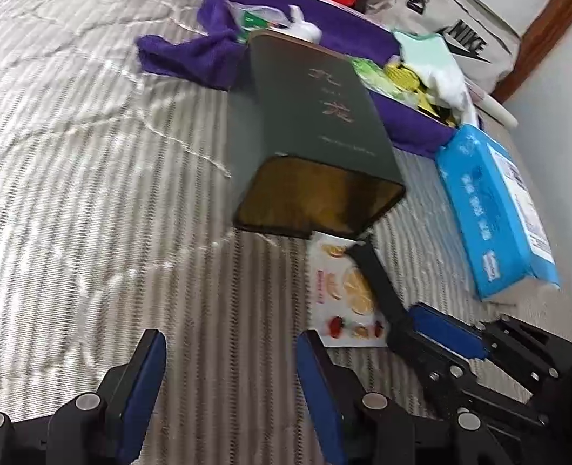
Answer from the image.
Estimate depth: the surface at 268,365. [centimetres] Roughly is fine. 15 centimetres or so.
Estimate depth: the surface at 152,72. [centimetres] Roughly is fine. Looks like 22 centimetres.
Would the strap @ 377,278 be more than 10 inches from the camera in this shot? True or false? false
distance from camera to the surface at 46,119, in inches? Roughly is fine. 6 inches or so.
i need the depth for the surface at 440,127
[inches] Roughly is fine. Depth: 11 inches.
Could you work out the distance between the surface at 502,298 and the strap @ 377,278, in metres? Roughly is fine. 0.14 metres
